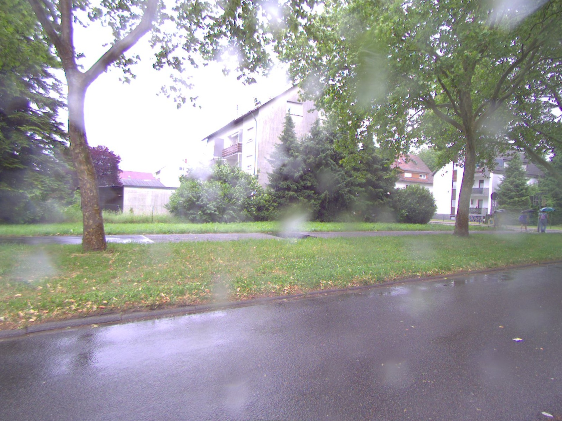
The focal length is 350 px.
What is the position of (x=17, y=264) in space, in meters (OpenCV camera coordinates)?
(-4.90, 0.97, 6.35)

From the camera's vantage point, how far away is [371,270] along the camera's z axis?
24.7 ft

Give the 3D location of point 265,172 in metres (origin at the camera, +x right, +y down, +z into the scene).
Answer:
(-1.57, -3.70, 34.52)

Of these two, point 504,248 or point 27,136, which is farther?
point 27,136

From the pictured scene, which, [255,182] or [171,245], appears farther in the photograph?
[255,182]

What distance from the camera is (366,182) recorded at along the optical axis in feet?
112

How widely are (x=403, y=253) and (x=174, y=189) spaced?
18.5m

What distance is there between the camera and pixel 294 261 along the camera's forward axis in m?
7.88

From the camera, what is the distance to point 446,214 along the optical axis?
184 ft

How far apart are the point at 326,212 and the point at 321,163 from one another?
14.2 feet

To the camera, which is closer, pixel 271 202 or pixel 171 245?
pixel 171 245

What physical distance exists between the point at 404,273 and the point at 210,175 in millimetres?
21166

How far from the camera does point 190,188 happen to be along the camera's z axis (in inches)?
940

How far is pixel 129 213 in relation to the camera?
2231 centimetres

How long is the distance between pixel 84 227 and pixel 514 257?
12.0 m

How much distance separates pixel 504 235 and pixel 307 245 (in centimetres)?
1196

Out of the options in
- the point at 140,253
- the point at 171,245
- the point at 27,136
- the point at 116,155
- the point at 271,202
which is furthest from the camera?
the point at 116,155

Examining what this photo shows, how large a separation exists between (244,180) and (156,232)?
49.9 feet

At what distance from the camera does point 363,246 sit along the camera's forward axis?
37.0ft

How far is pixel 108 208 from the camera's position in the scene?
25.6m

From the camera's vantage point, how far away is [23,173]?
57.7 feet

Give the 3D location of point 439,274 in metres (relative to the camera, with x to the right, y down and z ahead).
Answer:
(3.75, 1.46, 8.23)

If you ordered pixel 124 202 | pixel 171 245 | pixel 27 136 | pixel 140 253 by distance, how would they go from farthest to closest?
pixel 124 202 > pixel 27 136 > pixel 171 245 > pixel 140 253
